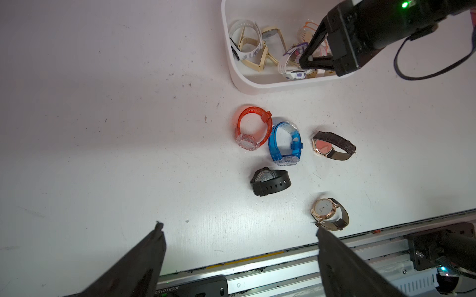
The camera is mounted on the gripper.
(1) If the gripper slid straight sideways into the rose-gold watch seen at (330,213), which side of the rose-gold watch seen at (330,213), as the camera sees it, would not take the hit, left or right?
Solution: right
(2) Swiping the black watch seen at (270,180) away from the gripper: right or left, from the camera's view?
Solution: right
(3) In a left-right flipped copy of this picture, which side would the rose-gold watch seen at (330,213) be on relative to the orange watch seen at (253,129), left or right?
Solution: left
